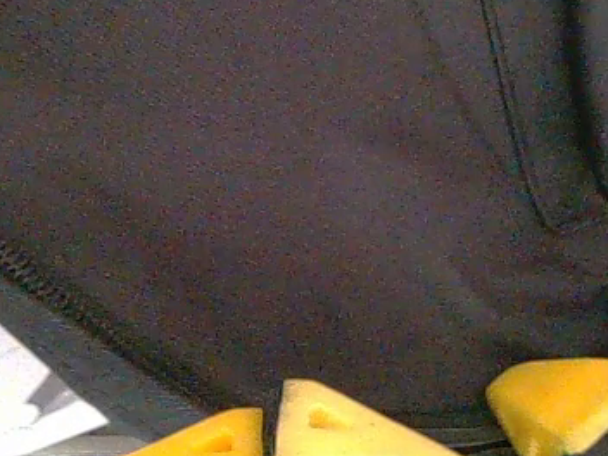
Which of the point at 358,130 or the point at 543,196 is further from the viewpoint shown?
the point at 543,196

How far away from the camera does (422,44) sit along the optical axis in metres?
0.236

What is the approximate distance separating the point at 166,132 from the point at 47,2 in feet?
0.163

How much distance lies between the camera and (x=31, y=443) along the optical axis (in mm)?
207

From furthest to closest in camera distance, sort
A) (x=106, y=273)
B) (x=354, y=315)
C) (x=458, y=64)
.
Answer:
(x=458, y=64), (x=354, y=315), (x=106, y=273)

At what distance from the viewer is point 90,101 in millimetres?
189

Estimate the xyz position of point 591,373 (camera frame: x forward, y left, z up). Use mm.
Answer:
(178, -72, -36)

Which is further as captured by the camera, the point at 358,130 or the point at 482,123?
the point at 482,123

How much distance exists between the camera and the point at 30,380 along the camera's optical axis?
0.675ft

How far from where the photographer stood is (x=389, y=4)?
22.9 cm

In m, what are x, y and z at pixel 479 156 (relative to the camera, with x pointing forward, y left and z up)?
(0.253, -0.064, 0.027)

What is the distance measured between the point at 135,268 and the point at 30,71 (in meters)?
0.063

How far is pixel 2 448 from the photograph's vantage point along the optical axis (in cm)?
20.4

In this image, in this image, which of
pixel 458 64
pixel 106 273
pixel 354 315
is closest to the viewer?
pixel 106 273

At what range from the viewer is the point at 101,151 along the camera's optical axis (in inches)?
7.46

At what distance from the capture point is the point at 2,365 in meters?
0.202

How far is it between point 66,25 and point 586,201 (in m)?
0.197

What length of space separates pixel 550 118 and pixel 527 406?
0.409 feet

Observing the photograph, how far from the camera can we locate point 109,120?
19.2 centimetres

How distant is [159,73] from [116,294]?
6.6 cm

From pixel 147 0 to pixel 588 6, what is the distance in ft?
0.522

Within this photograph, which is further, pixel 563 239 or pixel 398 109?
pixel 563 239

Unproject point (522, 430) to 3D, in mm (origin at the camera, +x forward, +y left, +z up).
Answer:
(177, -54, -50)
